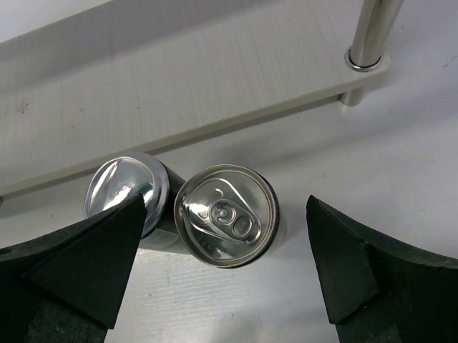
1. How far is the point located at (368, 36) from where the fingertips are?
I'd put it at 17.0 cm.
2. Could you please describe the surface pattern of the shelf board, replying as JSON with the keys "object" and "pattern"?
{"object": "shelf board", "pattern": "faint wood-grain streaks"}
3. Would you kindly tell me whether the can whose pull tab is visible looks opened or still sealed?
It looks still sealed.
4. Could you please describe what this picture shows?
Two dark metal gripper fingers point toward a pair of cans on a pale surface, beside a light-coloured shelf with a shiny metal post.
